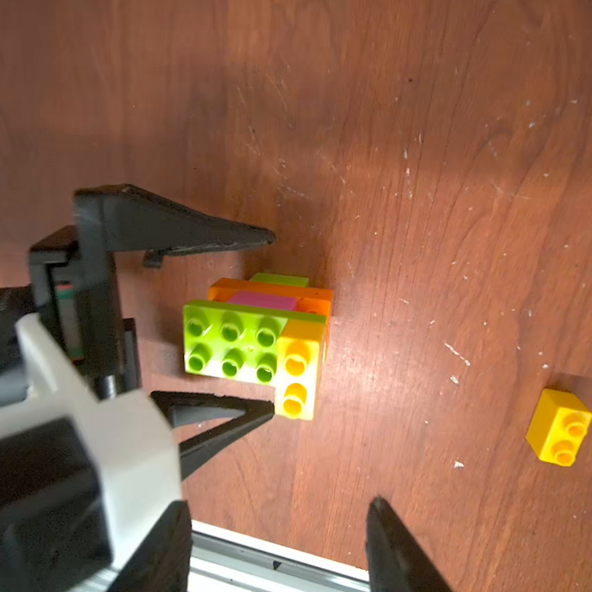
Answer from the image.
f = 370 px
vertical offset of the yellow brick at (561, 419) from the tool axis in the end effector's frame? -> 4.3 centimetres down
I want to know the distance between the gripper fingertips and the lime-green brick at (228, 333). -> ~8.8 centimetres
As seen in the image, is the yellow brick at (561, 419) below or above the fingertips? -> above
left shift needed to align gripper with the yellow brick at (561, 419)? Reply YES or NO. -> NO
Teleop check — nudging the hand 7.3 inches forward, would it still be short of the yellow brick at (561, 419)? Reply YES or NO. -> NO
